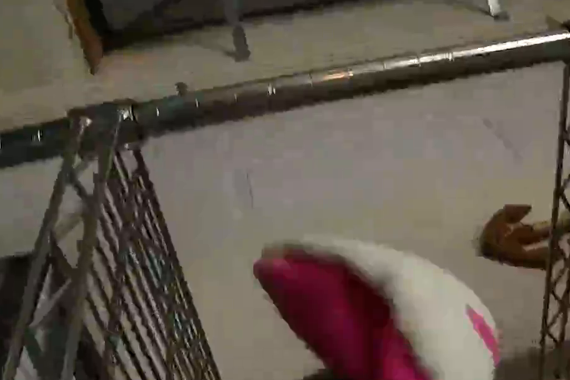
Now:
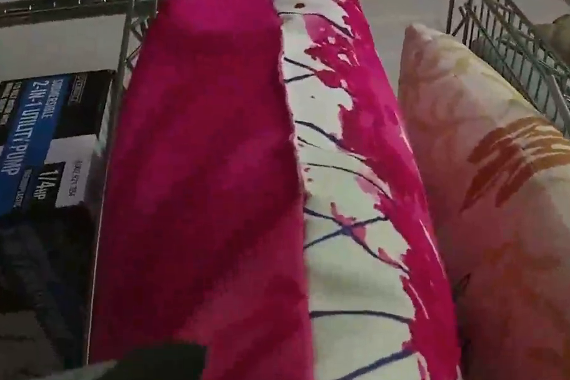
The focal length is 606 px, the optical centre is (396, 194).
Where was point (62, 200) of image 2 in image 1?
out of view
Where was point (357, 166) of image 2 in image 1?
out of view
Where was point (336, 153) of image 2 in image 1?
out of view
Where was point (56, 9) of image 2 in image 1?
out of view
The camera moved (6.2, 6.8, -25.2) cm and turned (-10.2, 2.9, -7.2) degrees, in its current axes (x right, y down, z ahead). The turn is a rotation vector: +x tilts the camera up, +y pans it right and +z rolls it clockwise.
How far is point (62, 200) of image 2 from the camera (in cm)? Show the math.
Match in image 1: out of view, so can't triangulate
Estimated depth ≈ 43.9 cm
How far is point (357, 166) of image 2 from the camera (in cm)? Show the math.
Match in image 1: out of view, so can't triangulate
Estimated depth ≈ 25.2 cm
